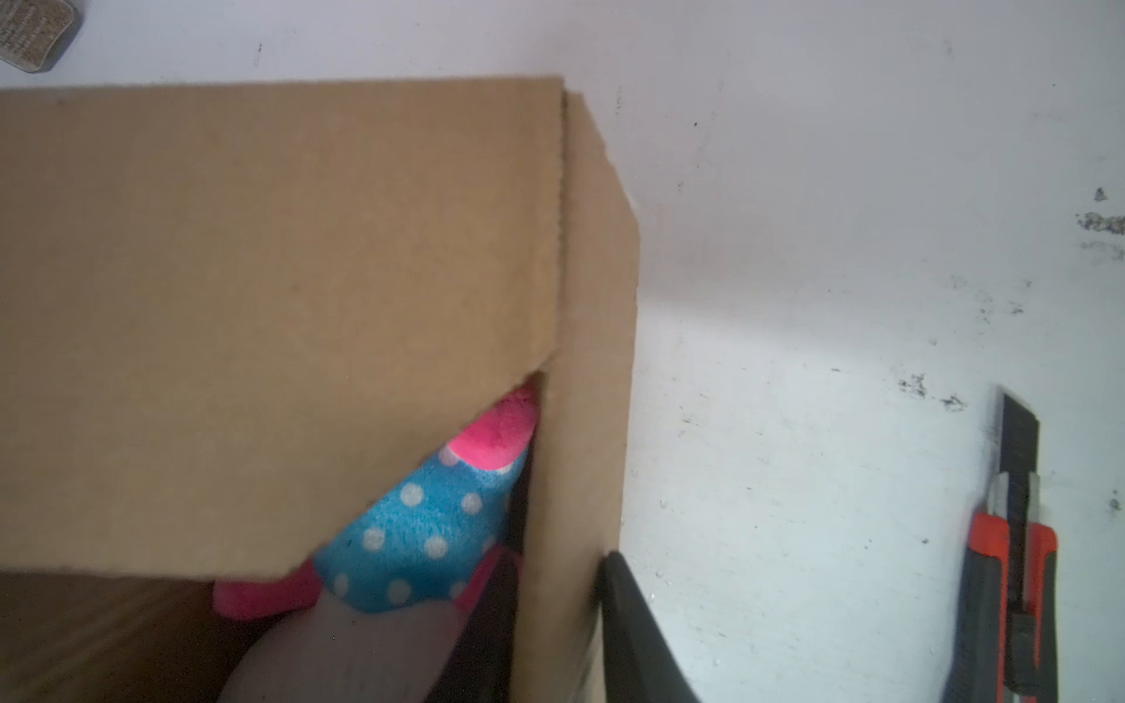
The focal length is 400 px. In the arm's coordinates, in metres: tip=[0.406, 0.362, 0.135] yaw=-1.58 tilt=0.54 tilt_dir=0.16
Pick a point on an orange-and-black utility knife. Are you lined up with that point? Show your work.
Orange-and-black utility knife: pixel (1005, 650)
Spot straight below the gripper: (556, 571)
Offset right in the picture: about 0.196 m
Offset up in the picture: about -0.077 m
Picture right, in the arm's axes = (cos(yaw), sin(yaw)) = (cos(-1.58), sin(-1.58)) = (-0.009, -1.000)
Picture up, in the arm's axes = (-sin(yaw), cos(yaw)) = (1.000, -0.009)
Move = offset right * picture right + offset up * picture up = 0.196 * (-0.009, -1.000) + (-0.077) * (1.000, -0.009) = (-0.079, -0.195) m
Target = tip + move = (0.406, 0.362) + (-0.079, -0.195) = (0.327, 0.167) m
Distance to move = sqrt((-0.079)^2 + (-0.195)^2) = 0.210 m
Lined up (within 0.02 m)? 0.210 >= 0.02, so no
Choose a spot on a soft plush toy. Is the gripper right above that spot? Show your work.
Soft plush toy: pixel (392, 582)
Spot straight below the gripper: (556, 571)
Offset right in the picture: about -0.061 m
Offset up in the picture: about -0.023 m
Picture right, in the arm's axes = (cos(yaw), sin(yaw)) = (cos(-1.58), sin(-1.58)) = (-0.009, -1.000)
Picture up, in the arm's axes = (-sin(yaw), cos(yaw)) = (1.000, -0.009)
Move = offset right * picture right + offset up * picture up = -0.061 * (-0.009, -1.000) + (-0.023) * (1.000, -0.009) = (-0.022, 0.061) m
Target = tip + move = (0.406, 0.362) + (-0.022, 0.061) = (0.384, 0.423) m
Distance to move = sqrt((-0.022)^2 + 0.061^2) = 0.065 m
Lined up (within 0.02 m)? 0.065 >= 0.02, so no
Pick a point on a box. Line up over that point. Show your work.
Box: pixel (295, 269)
Spot straight below the gripper: (556, 571)
Offset right in the picture: about -0.033 m
Offset up in the picture: about 0.058 m
Picture right, in the arm's axes = (cos(yaw), sin(yaw)) = (cos(-1.58), sin(-1.58)) = (-0.009, -1.000)
Picture up, in the arm's axes = (-sin(yaw), cos(yaw)) = (1.000, -0.009)
Move = offset right * picture right + offset up * picture up = -0.033 * (-0.009, -1.000) + 0.058 * (1.000, -0.009) = (0.058, 0.032) m
Target = tip + move = (0.406, 0.362) + (0.058, 0.032) = (0.464, 0.394) m
Distance to move = sqrt(0.058^2 + 0.032^2) = 0.066 m
Lined up already (within 0.02 m)? 0.066 >= 0.02, so no
